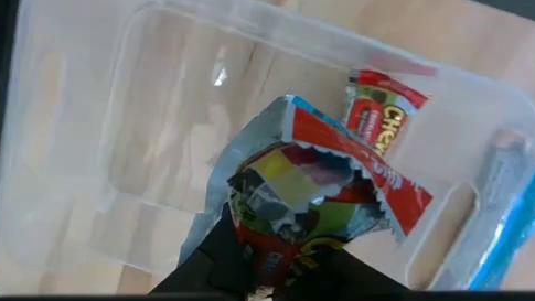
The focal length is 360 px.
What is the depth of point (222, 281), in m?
0.061
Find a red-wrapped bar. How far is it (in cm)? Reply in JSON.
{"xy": [385, 100], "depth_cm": 18.0}
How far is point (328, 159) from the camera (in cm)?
7.2
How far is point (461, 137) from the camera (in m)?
0.207
